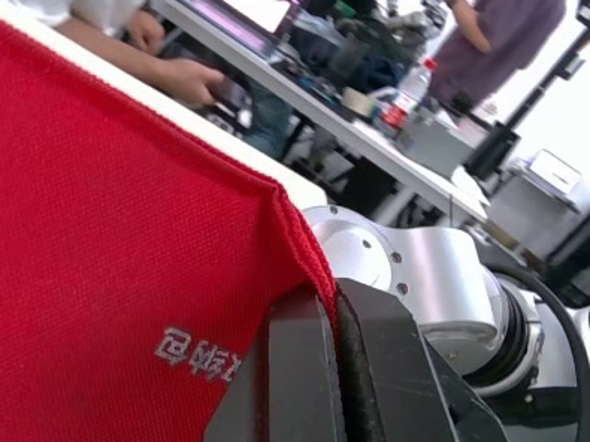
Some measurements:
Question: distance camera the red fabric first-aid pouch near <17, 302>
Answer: Looks like 10.1 centimetres.

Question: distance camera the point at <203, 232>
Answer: Looks like 9.8 centimetres.

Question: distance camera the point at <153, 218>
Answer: Looks like 9.8 centimetres.

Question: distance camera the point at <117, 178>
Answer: Looks like 9.6 centimetres.

